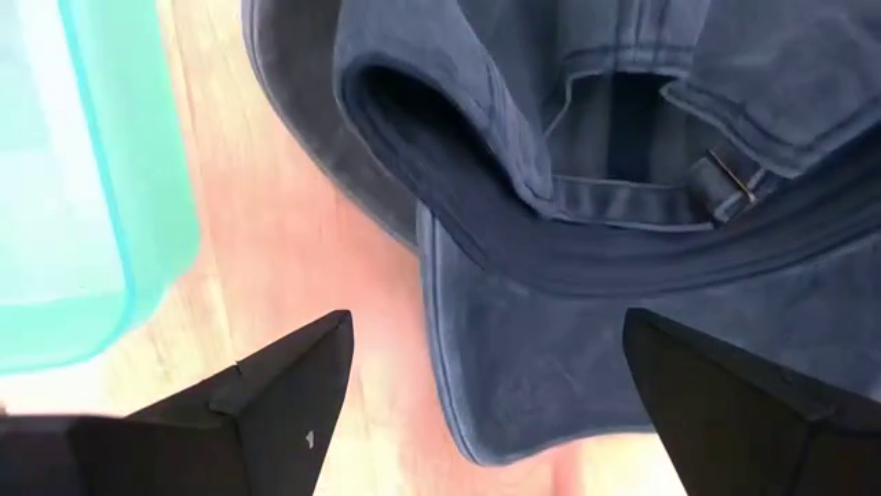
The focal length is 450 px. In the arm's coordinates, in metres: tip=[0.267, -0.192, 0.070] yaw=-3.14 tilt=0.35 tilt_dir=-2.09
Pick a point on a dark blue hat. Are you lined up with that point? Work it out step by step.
Dark blue hat: at (592, 207)
Going straight down, the gripper lands at: (471, 314)
Error right in the image ≈ 0.049 m
Error up in the image ≈ 0.031 m
Image right, in the arm's axes = (cos(yaw), sin(yaw)) = (cos(-3.14), sin(-3.14)) = (-1.000, -0.002)
Image up, in the arm's axes = (-sin(yaw), cos(yaw)) = (0.002, -1.000)
Move = error right × image right + error up × image up = 0.049 × (-1.000, -0.002) + 0.031 × (0.002, -1.000) = (-0.049, -0.031) m
Goal = tip + move = (0.267, -0.192) + (-0.049, -0.031) = (0.218, -0.223) m
Distance to move = √((-0.049)² + (-0.031)²) = 0.058 m
Lined up (within 0.02 m)? 0.058 ≥ 0.02, so no
